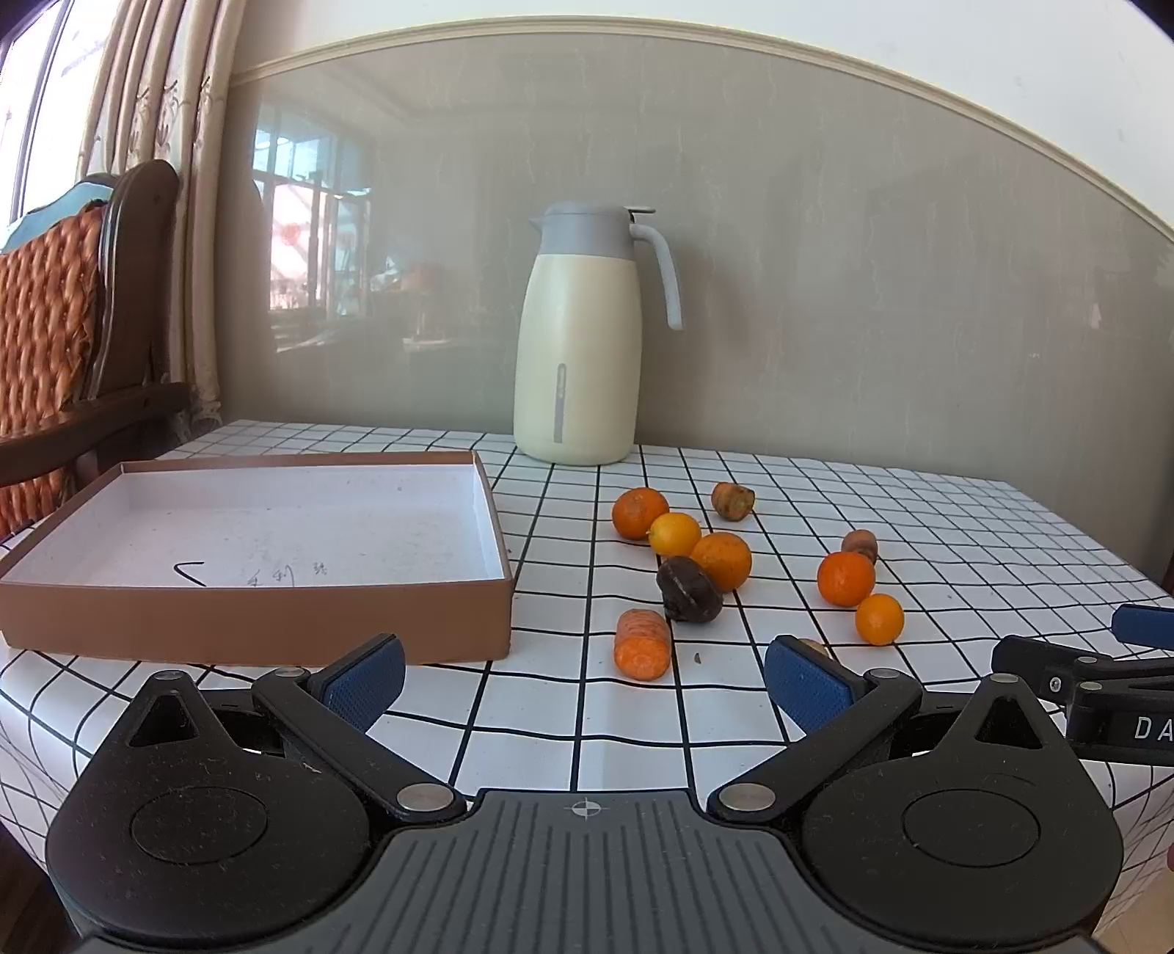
Operator: If the two were slid sideways, each keeping its distance from the camera, until they overlapped in the picture, which of the cream thermos jug or the dark round fruit at (688, 580) would be partly hidden?
Robot: The cream thermos jug.
Operator: If a background remover erased everything farther away than the nearer of the carrot chunk and the cream thermos jug, would the carrot chunk be erased?
Robot: No.
